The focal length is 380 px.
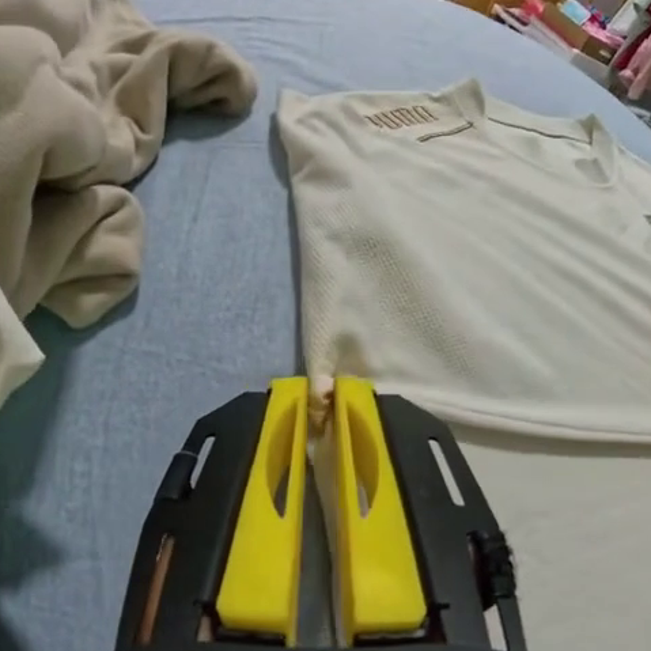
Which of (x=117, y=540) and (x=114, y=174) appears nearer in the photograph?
(x=117, y=540)

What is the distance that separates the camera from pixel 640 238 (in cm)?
31.5

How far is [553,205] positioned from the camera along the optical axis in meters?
0.295

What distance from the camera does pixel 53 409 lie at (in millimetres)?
167

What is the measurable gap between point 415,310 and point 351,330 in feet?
0.137

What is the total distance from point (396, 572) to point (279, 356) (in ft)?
0.471

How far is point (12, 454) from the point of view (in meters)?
0.152

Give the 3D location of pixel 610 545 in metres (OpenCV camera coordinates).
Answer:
(0.177, 0.126, 0.170)

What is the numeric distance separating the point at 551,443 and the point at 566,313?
0.097m

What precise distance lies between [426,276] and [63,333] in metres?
0.210

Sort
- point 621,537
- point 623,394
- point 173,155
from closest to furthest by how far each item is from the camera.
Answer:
point 621,537 < point 623,394 < point 173,155

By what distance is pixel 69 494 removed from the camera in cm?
14.9

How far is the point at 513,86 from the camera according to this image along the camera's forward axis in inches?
16.51

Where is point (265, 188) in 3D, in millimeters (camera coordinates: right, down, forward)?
(-40, -94, 254)

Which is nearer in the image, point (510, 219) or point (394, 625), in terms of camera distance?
point (394, 625)

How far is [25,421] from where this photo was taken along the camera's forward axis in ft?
0.528

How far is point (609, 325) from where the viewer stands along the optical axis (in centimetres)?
24.4

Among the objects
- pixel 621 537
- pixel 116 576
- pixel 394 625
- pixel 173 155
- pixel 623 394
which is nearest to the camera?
pixel 394 625

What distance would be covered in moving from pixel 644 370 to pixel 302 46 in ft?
1.486

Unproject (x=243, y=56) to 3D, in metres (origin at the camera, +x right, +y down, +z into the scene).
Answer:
(-0.082, -0.285, 0.350)

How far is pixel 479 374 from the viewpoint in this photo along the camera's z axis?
203mm

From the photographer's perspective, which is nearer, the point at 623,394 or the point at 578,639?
the point at 578,639

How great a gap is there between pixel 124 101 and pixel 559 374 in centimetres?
35.8
